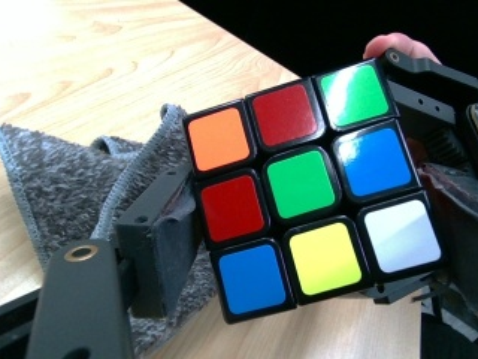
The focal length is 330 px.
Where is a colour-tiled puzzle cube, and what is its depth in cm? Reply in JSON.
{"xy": [312, 202], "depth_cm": 9.7}
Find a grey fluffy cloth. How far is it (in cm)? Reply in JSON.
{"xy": [76, 183], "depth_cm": 16.3}
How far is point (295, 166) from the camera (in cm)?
9.9
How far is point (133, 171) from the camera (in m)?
0.153
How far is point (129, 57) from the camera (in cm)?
33.8
